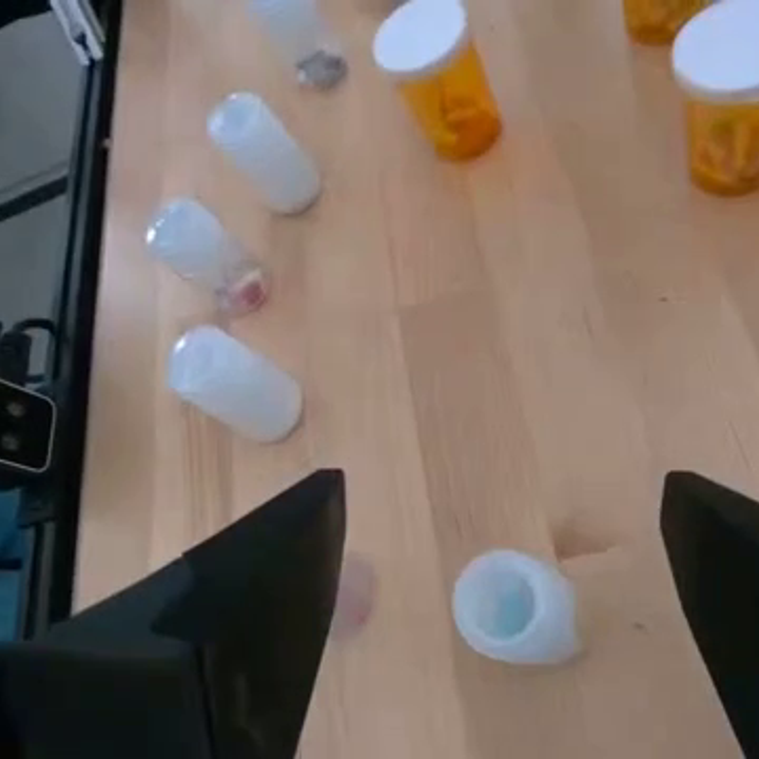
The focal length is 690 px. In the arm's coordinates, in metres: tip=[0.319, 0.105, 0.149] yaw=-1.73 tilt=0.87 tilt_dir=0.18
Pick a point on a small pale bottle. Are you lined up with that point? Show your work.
Small pale bottle: pixel (190, 243)
Going straight down, the gripper lands at: (643, 611)
Gap right in the picture ≈ -0.177 m
Gap up in the picture ≈ 0.163 m
Picture right, in the arm's axes = (cos(yaw), sin(yaw)) = (cos(-1.73), sin(-1.73)) = (-0.159, -0.987)
Picture up, in the arm's axes = (-sin(yaw), cos(yaw)) = (0.987, -0.159)
Move = gap right × picture right + gap up × picture up = -0.177 × (-0.159, -0.987) + 0.163 × (0.987, -0.159) = (0.189, 0.149) m
Goal = tip + move = (0.319, 0.105) + (0.189, 0.149) = (0.508, 0.254) m
Length of the move = √(0.189² + 0.149²) = 0.241 m
Lined up (within 0.02 m)? 0.241 ≥ 0.02, so no
